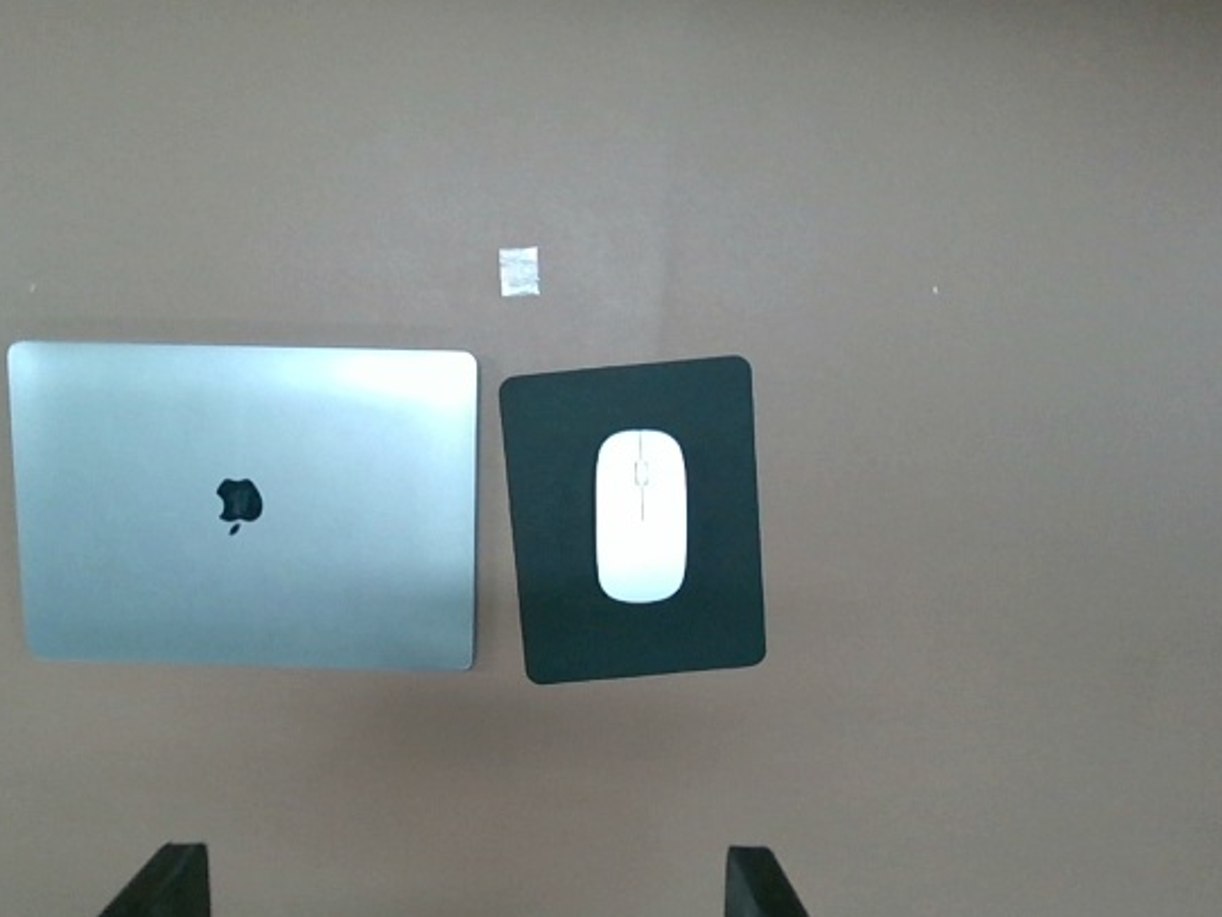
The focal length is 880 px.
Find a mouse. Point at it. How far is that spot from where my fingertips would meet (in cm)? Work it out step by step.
Where the fingertips would meet: pixel (469, 867), depth ~ 16.4 cm
Mouse: pixel (640, 479), depth ~ 57.6 cm
Forward = object depth - fingertip depth = 57.6 - 16.4 = 41.2 cm
Right of the fingertips ~ 8.6 cm
Down from the fingertips ~ -9.9 cm
Straight-line distance = sqrt(forward**2 + right**2 + down**2) = sqrt(41.2**2 + 8.6**2 + (-9.9)**2) = 43.2 cm
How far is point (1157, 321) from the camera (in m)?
0.557
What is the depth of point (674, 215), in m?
0.550
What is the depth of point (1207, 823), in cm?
61.1
